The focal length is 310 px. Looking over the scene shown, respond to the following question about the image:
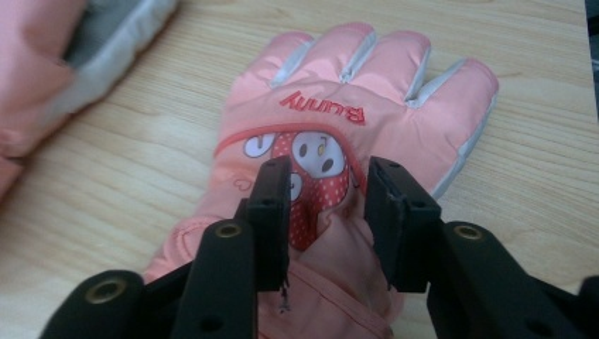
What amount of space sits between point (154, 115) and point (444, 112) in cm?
13.9

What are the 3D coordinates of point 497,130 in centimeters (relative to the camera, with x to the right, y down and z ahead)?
(10.7, -2.1, 16.2)

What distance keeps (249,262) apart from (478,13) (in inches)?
8.86

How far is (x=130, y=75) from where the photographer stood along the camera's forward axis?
169 mm

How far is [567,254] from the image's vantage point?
0.445 feet

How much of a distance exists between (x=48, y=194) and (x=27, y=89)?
48 mm

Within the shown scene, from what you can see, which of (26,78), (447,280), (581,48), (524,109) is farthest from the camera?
(581,48)

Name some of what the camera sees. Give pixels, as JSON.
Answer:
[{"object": "pink glove", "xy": [353, 120]}]

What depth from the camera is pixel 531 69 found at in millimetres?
181

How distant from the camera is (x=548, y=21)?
19.9 cm

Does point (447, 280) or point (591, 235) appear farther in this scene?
point (591, 235)

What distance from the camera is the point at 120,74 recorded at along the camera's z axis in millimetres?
159

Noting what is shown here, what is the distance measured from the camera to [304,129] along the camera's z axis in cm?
11.3

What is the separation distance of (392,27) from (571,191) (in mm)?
132

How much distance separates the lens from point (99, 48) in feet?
0.476

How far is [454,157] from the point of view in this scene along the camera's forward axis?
122mm

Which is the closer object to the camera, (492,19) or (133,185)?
(133,185)

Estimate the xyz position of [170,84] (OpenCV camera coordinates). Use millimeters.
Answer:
(-70, -47, 168)
